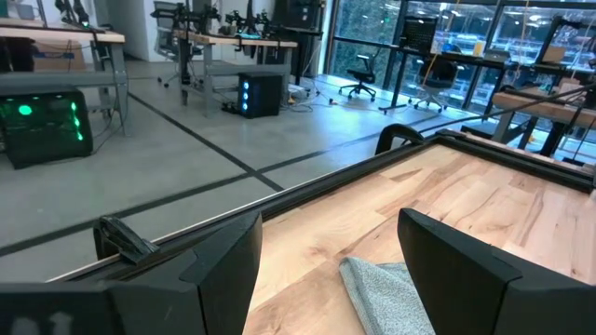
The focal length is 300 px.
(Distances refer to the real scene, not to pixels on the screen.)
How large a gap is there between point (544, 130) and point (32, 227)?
12.677 ft

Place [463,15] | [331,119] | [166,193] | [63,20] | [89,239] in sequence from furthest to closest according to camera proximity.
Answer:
[463,15], [331,119], [63,20], [166,193], [89,239]

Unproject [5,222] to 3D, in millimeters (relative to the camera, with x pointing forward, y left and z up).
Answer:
(1562, 1548, -273)

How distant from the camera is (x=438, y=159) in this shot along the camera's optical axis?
0.665 m

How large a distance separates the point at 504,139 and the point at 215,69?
2743 millimetres

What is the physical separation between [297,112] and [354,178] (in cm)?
357.9

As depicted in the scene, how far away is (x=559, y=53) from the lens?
285.6 centimetres

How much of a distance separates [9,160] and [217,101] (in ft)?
6.926

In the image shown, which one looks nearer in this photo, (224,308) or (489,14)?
(224,308)

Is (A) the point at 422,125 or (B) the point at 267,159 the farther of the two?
(A) the point at 422,125

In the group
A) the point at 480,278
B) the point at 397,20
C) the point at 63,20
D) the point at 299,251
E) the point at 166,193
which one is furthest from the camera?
the point at 397,20

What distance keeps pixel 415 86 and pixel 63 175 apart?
4.594m

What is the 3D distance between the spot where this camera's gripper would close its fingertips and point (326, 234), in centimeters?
27.5

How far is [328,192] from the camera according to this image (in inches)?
18.56

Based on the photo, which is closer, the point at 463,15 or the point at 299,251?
the point at 299,251

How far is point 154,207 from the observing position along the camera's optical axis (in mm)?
1814

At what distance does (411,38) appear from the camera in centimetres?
388.0

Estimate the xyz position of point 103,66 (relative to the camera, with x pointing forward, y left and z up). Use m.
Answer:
(2.527, 1.670, 0.882)

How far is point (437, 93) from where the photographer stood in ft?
15.025

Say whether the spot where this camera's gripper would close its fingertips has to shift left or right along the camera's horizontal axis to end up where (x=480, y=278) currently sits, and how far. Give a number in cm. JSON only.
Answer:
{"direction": "right", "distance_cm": 2.9}

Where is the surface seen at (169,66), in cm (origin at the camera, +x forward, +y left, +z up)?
(541.0, 236.7, 188.0)

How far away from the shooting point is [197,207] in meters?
1.860

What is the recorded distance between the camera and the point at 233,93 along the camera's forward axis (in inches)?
149.05

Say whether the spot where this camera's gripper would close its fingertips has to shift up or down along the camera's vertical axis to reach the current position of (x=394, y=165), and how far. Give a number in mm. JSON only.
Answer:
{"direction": "up", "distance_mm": 30}

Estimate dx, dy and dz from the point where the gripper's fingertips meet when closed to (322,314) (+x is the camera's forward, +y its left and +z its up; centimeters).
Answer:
(16.1, -0.9, -11.0)

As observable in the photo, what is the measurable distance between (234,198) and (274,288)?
1.762 metres

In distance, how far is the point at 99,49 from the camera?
2.407m
